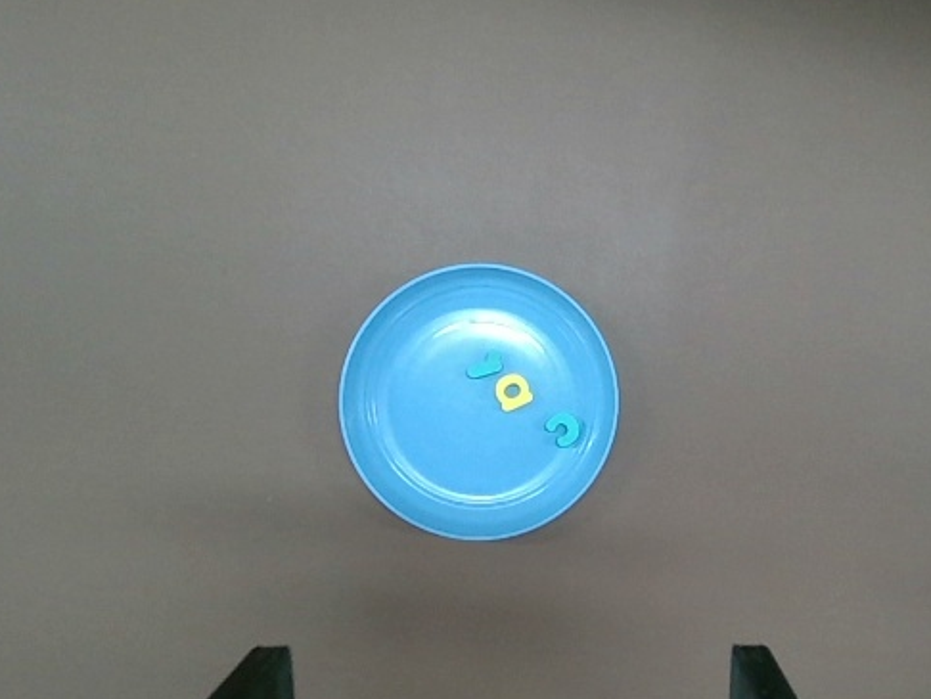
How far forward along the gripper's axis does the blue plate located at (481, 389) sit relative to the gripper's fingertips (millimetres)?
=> about 388 mm
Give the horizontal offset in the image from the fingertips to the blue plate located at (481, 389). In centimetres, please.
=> left: 4.9 cm
